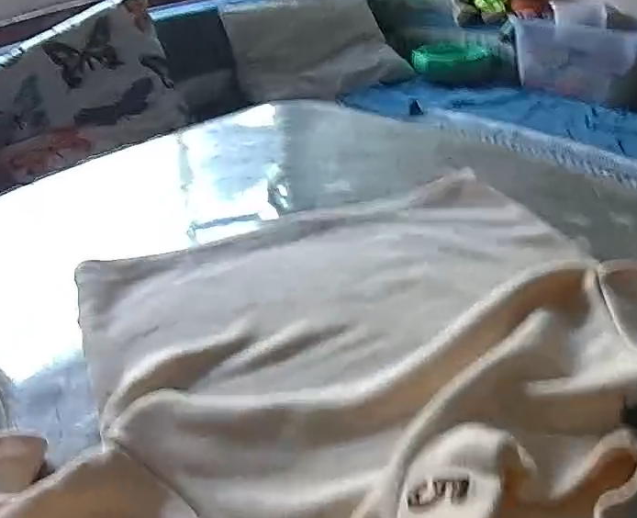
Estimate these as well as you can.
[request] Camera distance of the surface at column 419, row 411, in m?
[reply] 0.261 m
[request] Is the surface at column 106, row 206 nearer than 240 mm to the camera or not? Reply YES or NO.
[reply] NO
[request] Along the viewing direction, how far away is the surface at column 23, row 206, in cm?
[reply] 59.0 cm
